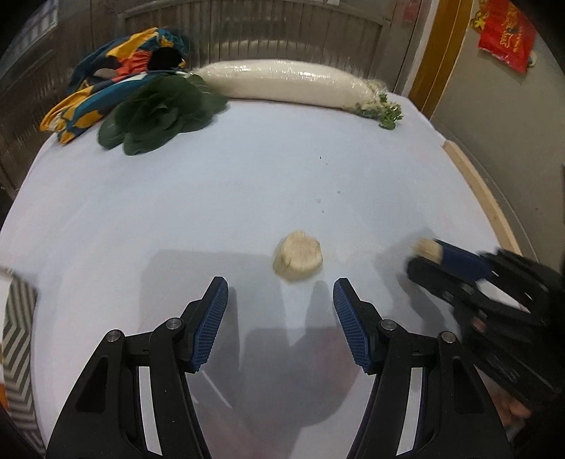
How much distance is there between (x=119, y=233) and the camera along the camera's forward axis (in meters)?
0.143

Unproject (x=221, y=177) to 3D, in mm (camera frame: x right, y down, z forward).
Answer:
(-52, -48, 187)

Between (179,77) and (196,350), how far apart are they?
25.1 cm

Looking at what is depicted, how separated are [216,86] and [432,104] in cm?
60.5

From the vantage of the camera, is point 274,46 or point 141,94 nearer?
point 141,94

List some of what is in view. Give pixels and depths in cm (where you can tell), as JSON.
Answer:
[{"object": "worktop", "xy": [247, 198], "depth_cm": 17.6}, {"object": "greens", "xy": [159, 113], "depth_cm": 21.1}, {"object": "radish", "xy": [283, 83], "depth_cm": 25.9}, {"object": "cloth", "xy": [102, 81]}]

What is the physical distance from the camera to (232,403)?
9.2cm

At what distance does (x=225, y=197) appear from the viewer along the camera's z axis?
6.83 inches

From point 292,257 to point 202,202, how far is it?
90 millimetres

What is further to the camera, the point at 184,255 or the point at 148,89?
the point at 148,89

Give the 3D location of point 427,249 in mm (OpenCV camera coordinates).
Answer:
(100, 13, 122)

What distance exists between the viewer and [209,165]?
0.195m

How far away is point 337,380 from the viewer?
0.105 meters

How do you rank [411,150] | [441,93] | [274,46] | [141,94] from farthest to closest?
[441,93] > [274,46] > [411,150] > [141,94]

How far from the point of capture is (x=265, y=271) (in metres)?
0.142

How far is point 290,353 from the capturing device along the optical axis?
11.3 centimetres

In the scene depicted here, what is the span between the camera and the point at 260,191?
0.181 metres

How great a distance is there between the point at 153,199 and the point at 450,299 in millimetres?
231
